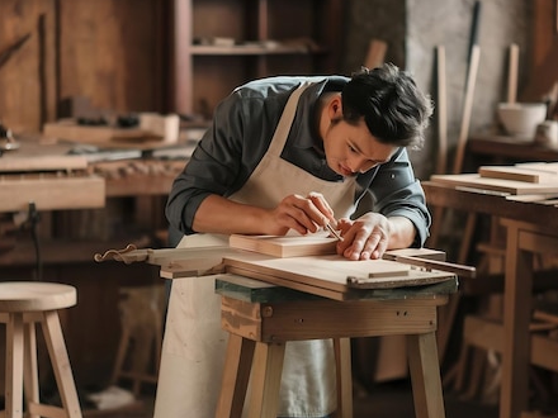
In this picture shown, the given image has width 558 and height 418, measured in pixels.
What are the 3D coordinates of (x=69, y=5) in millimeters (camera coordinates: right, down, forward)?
(-1002, -972, 5874)

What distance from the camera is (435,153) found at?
5.88 meters

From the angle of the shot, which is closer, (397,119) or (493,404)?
(397,119)

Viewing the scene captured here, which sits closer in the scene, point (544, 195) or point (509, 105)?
point (544, 195)

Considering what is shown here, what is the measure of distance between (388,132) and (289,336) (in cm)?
56

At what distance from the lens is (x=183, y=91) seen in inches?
232

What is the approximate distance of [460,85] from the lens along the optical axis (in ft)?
19.3

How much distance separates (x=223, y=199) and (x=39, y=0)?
284 cm

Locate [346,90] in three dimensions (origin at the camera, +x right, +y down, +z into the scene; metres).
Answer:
(0.17, -0.30, 3.13)

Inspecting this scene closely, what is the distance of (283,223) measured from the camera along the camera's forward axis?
3.21 m

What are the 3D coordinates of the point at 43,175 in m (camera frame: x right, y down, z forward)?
(-0.93, -0.13, 4.87)

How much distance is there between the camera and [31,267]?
5.77 m

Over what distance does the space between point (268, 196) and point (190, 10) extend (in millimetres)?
2684

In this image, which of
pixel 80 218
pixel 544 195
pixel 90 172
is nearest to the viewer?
pixel 544 195

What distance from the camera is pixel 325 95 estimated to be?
338 cm

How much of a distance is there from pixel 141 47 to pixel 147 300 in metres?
1.27

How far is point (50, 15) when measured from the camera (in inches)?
230

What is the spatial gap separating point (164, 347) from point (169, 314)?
10 centimetres

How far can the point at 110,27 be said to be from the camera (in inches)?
235

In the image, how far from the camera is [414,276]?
2.86 m

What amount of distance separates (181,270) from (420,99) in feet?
2.39

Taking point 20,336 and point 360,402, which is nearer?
point 20,336

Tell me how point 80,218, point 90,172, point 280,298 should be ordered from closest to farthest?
point 280,298 → point 90,172 → point 80,218
